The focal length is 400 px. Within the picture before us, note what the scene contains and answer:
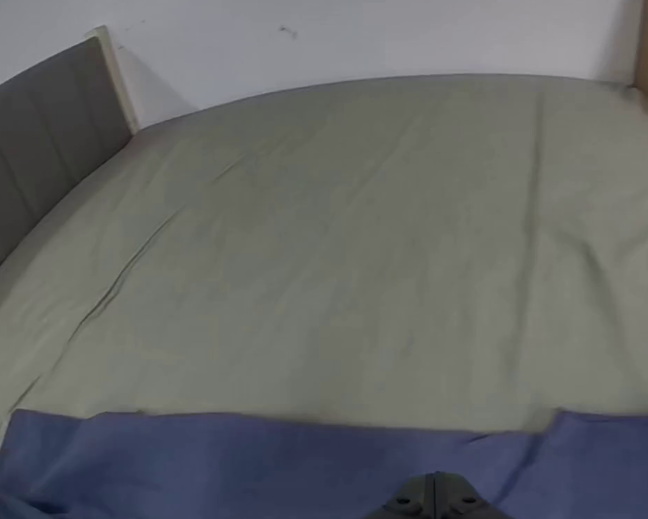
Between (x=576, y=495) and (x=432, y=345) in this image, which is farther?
(x=432, y=345)

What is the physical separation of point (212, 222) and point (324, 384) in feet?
1.043

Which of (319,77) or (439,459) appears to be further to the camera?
(319,77)

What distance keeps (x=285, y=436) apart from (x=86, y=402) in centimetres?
23.0

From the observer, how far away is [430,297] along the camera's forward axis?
330 millimetres

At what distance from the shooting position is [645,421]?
0.175 m

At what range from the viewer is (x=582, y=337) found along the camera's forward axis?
0.840 feet

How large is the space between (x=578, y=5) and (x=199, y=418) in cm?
112.0

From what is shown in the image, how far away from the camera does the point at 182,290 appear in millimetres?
429

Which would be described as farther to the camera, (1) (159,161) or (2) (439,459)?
(1) (159,161)

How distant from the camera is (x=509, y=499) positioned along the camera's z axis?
0.172 metres

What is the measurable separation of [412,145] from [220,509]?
1.744 feet

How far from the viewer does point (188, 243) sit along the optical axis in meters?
0.504

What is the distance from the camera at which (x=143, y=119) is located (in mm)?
1219

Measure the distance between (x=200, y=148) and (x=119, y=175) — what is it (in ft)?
0.712

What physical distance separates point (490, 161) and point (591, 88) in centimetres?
53.0

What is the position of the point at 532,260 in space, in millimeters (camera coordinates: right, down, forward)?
(193, -3, 334)

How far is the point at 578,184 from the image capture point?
420 millimetres

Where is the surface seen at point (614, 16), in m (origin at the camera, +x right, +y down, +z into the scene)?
(0.667, -0.662, 0.700)

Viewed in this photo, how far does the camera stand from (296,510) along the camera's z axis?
8.05 inches

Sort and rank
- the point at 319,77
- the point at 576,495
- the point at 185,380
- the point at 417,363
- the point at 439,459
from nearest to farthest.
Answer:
the point at 576,495 → the point at 439,459 → the point at 417,363 → the point at 185,380 → the point at 319,77

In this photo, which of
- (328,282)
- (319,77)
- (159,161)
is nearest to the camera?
(328,282)

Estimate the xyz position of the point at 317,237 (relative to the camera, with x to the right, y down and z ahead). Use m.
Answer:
(-0.008, -0.024, 0.440)
